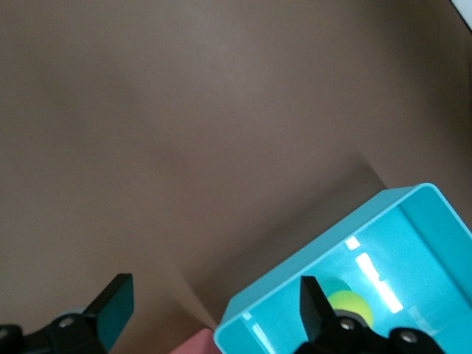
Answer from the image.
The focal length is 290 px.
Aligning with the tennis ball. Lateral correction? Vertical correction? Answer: Right 16.8 cm / down 14.2 cm
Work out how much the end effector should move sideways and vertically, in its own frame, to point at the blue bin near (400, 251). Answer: Right 25.9 cm / down 8.0 cm
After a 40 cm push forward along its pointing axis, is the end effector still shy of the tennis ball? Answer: Nope
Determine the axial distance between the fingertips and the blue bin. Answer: 25.3 cm
